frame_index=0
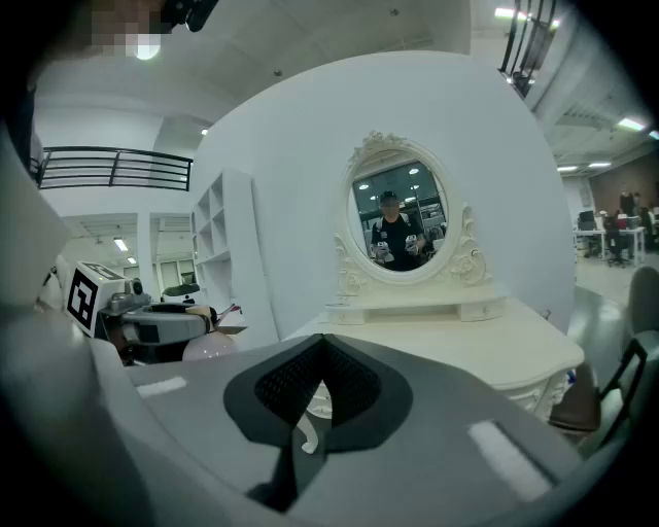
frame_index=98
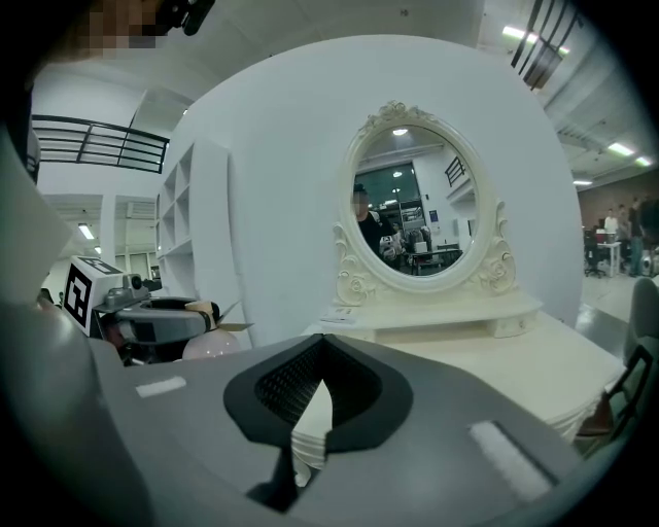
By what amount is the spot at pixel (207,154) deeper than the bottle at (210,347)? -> 56.7 cm
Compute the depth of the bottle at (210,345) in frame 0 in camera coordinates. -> 13.8 cm
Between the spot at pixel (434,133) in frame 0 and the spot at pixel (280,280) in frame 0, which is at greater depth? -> the spot at pixel (280,280) in frame 0
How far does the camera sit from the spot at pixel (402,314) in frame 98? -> 44.5 cm
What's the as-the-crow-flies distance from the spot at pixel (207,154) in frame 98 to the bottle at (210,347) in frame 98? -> 111.5 cm
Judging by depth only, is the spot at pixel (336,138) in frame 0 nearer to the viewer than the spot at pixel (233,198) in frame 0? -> yes
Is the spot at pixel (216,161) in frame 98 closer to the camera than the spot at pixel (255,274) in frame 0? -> yes
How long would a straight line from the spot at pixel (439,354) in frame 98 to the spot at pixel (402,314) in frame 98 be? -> 16.0 cm
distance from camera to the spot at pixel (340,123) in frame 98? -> 52.9 cm
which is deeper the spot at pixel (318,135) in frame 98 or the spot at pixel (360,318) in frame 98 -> the spot at pixel (318,135) in frame 98
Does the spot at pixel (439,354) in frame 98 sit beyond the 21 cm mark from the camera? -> yes
